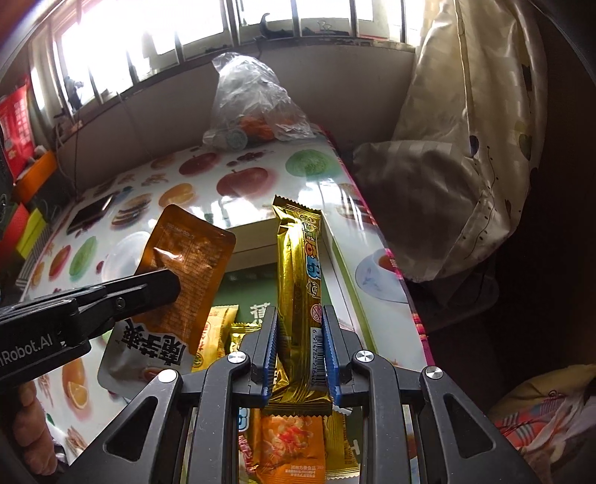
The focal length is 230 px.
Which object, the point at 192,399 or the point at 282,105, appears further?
the point at 282,105

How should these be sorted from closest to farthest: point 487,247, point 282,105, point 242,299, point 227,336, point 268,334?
point 268,334
point 227,336
point 242,299
point 282,105
point 487,247

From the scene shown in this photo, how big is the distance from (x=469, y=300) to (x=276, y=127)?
0.611 m

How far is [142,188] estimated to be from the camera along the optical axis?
384 mm

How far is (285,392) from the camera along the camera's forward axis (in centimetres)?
9.3

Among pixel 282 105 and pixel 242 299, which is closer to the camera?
pixel 242 299

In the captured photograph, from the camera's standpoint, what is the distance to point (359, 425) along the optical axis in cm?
12.3

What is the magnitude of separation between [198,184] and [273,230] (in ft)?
0.701

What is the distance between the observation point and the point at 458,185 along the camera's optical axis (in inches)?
15.04

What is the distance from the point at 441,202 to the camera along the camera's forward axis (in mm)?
405

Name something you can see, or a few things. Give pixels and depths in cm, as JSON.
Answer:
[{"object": "long gold snack bar", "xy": [298, 261], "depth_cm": 12.1}]

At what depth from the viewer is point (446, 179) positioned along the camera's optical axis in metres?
0.392

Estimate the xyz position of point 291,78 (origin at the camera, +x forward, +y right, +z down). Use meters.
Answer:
(0.424, -0.014, -0.410)

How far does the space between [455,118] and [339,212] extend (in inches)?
17.23

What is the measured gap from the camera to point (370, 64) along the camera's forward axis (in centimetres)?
39.8

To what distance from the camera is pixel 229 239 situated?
5.69 inches

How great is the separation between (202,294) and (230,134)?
38.6 cm

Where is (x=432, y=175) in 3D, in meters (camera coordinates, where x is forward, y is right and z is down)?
(0.403, 0.285, -0.164)
